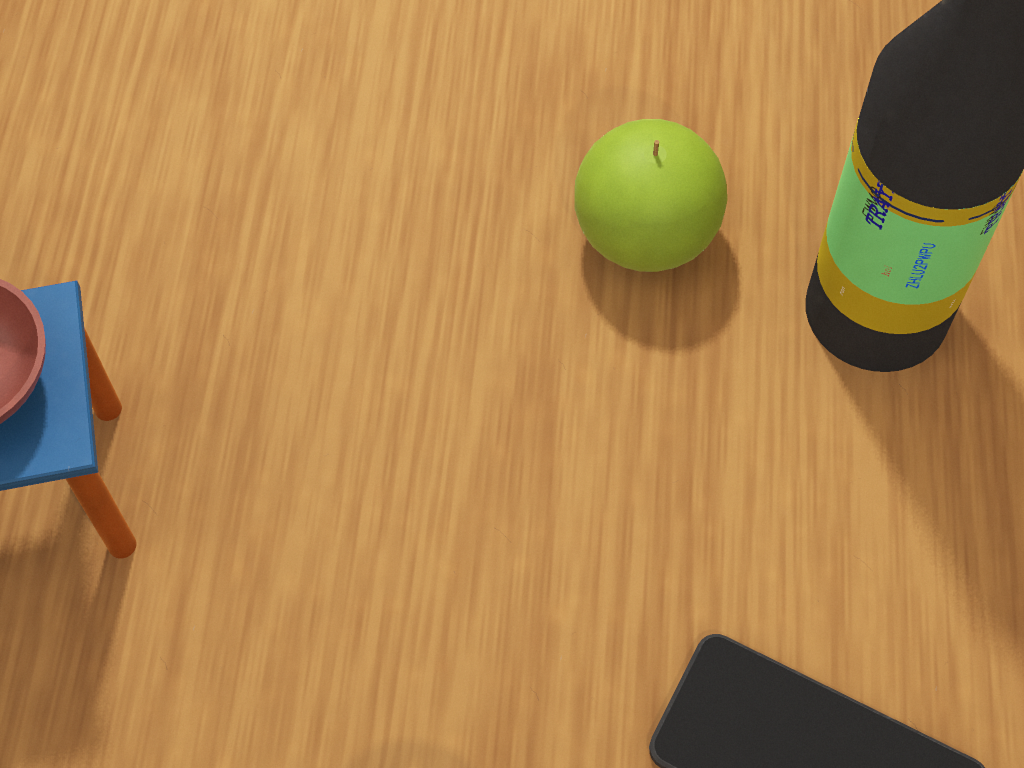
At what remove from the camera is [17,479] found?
696 millimetres

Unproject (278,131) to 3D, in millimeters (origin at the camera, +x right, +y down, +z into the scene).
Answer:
(-132, -143, 915)

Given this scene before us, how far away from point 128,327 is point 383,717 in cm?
25.4

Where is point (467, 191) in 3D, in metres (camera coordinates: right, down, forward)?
(-0.025, -0.106, 0.895)

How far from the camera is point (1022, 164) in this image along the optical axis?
699 mm

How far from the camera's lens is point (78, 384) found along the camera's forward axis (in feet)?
2.353

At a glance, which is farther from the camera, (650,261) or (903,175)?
(650,261)

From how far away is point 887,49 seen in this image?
2.278ft

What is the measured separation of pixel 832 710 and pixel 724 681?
51mm

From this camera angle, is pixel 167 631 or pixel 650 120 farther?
pixel 650 120

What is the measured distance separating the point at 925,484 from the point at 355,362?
29.7 cm

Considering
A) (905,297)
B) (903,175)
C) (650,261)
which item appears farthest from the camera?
(650,261)

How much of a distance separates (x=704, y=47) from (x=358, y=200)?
0.223 metres

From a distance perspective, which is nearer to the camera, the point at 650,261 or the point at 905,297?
the point at 905,297

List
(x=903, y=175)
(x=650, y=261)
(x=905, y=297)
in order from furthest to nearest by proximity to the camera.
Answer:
(x=650, y=261) → (x=905, y=297) → (x=903, y=175)

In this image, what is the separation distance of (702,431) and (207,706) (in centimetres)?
27.9

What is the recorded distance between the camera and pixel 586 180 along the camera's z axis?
32.63 inches

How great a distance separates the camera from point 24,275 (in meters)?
0.871

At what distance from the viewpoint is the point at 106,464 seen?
0.818m

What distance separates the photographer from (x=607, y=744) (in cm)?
75.0

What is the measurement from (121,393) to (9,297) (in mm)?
132

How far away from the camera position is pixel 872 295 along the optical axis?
2.565 feet

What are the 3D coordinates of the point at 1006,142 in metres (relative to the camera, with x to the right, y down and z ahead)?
(0.206, -0.100, 0.673)
